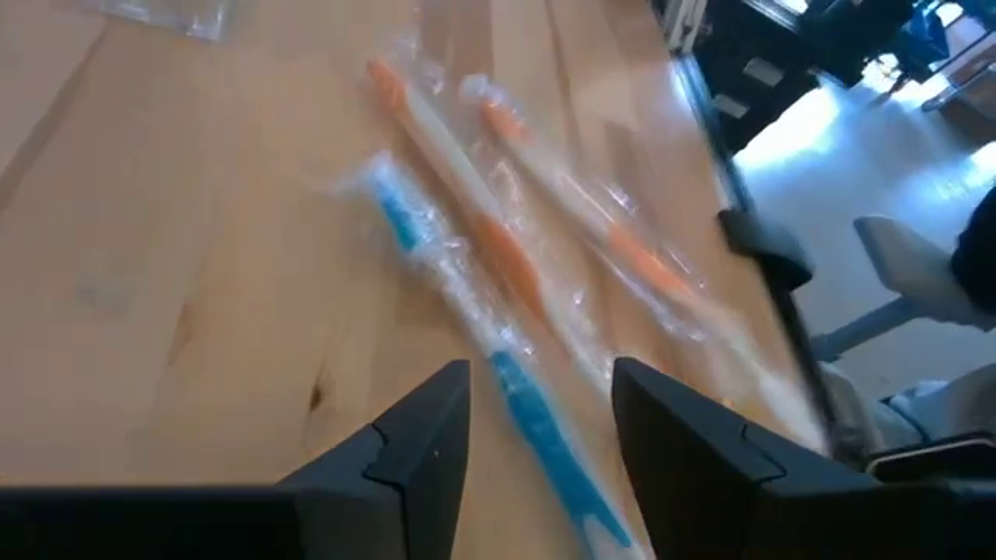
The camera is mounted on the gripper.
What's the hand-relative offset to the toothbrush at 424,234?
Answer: Left by 0.035 metres, up by 0.015 metres and forward by 0.061 metres
